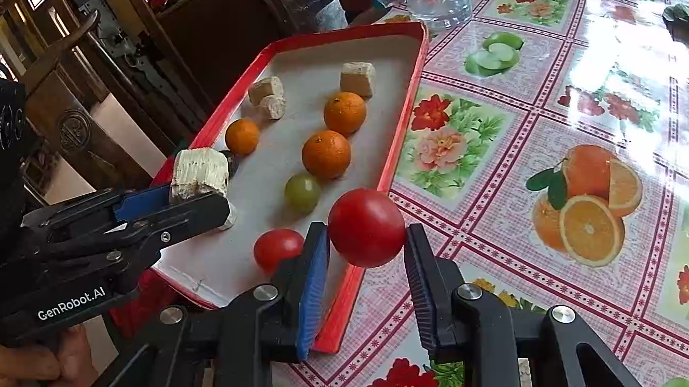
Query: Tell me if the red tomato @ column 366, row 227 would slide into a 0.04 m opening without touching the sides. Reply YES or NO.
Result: YES
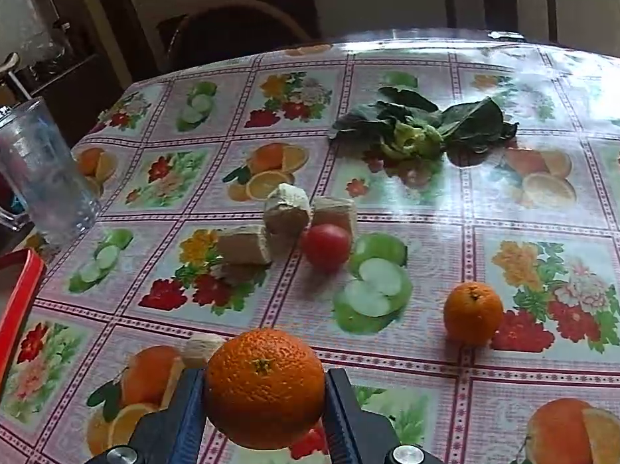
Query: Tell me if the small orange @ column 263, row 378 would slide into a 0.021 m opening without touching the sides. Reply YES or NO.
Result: NO
